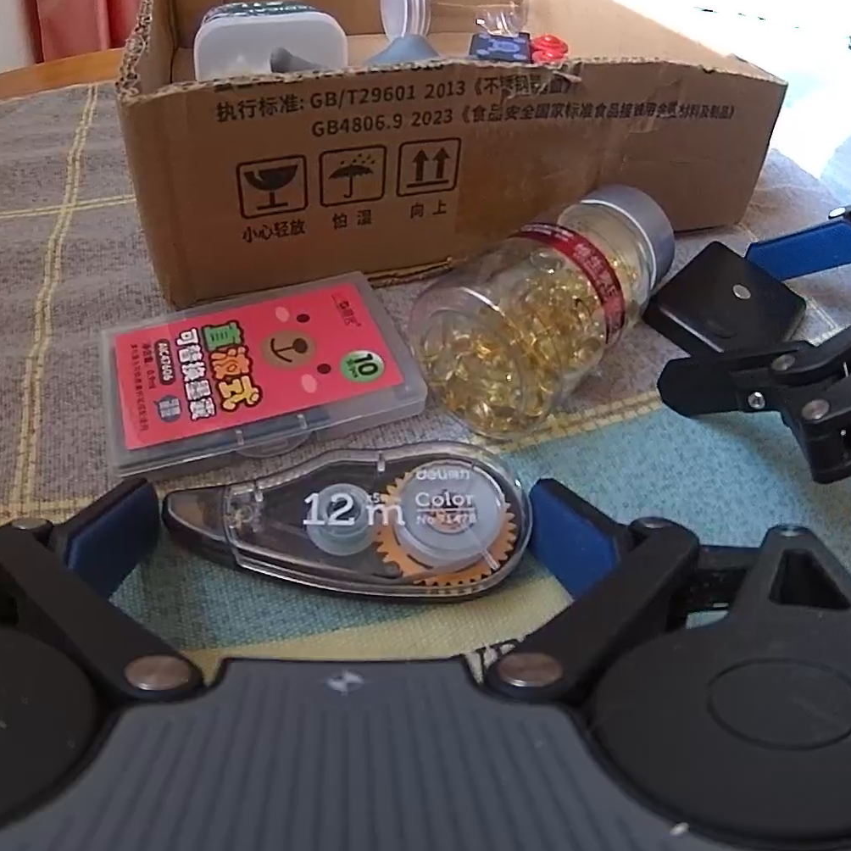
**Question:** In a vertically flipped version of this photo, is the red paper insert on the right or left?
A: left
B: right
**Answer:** A

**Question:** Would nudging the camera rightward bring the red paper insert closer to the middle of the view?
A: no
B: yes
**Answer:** A

